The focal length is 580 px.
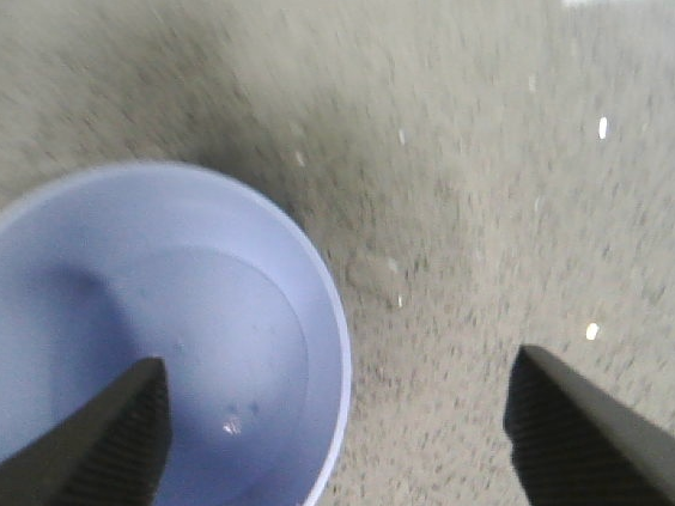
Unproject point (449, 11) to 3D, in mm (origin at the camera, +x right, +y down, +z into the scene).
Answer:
(58, -125, 302)

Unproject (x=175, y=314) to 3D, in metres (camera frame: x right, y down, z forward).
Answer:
(-0.072, 0.027, 0.263)

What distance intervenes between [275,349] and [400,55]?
160 mm

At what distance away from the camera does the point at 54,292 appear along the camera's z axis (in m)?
0.25

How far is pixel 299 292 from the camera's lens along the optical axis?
0.779 feet

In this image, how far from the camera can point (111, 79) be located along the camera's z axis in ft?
1.00

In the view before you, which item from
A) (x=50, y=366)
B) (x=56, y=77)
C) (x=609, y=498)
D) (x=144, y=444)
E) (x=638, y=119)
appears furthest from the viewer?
(x=56, y=77)

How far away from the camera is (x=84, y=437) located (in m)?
0.09

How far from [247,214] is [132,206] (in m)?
0.05

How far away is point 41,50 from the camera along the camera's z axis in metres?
0.31

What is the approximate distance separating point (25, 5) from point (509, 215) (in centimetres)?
28.1

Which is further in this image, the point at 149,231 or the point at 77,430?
the point at 149,231

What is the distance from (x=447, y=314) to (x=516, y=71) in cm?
12.7

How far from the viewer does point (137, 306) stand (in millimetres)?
265

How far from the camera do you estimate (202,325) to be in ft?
0.86

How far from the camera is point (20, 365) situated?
0.24 metres

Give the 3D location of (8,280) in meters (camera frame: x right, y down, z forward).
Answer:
(-0.128, 0.011, 0.232)

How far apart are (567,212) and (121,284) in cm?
20.7

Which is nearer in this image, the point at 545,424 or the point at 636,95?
the point at 545,424

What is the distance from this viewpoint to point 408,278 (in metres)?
0.27

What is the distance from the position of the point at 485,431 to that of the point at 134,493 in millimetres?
188

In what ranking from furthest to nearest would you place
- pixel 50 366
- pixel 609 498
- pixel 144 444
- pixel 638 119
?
pixel 638 119 > pixel 50 366 > pixel 144 444 > pixel 609 498

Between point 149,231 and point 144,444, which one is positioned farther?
point 149,231
